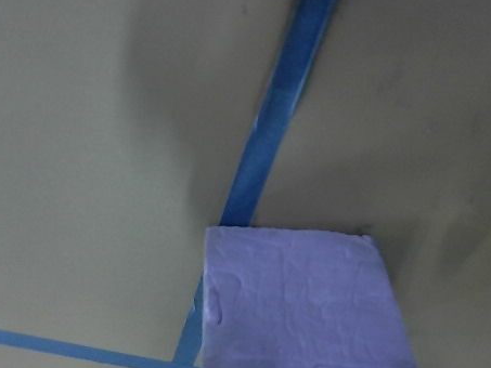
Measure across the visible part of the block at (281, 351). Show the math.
True size ≈ 5.7 cm
Opposite edges: (202, 349), (412, 355)
Size in the image = √((412 − 202)² + (355 − 349)²) = 210 px
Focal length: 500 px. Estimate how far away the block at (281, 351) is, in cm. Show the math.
Distance from the camera = focal length × true size / size in the image = 500 × 5.7 / 210 = 13.6 cm
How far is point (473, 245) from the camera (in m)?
0.180
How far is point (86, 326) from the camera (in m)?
0.208
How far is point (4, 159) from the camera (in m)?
0.159
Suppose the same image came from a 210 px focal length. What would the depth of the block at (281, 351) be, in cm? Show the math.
Distance from the camera = focal length × true size / size in the image = 210 × 5.7 / 210 = 5.7 cm
